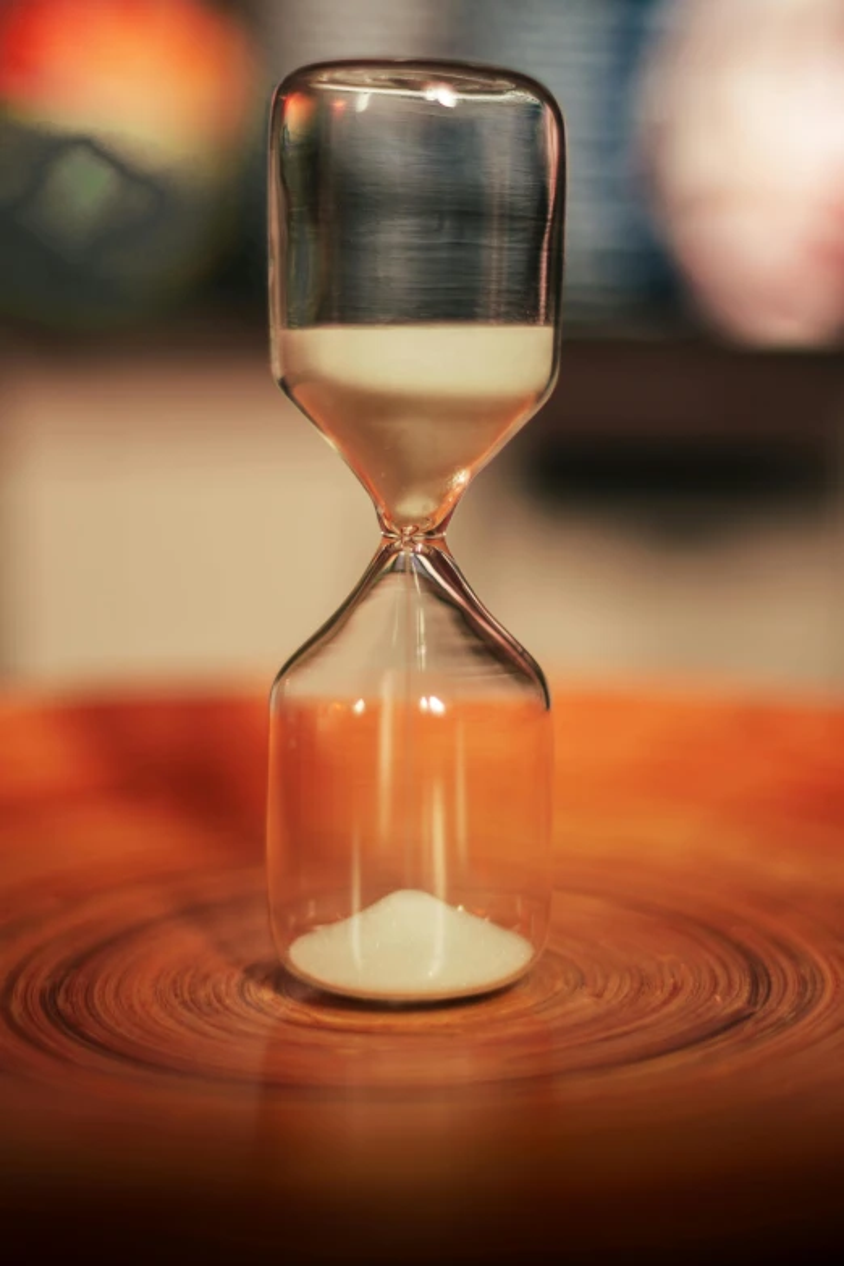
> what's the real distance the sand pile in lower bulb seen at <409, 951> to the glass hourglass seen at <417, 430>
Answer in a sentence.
A string stretched from the sand pile in lower bulb seen at <409, 951> to the glass hourglass seen at <417, 430> would measure 7.7 centimetres.
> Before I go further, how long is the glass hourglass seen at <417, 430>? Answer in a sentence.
At its longest, the glass hourglass seen at <417, 430> measures roughly 14.0 centimetres.
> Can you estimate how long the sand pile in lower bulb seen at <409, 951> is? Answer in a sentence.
In the real world, the longest dimension of the sand pile in lower bulb seen at <409, 951> is about 3.6 centimetres.
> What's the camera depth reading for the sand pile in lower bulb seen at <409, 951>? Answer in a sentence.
The sand pile in lower bulb seen at <409, 951> is at a depth of 40.7 centimetres.
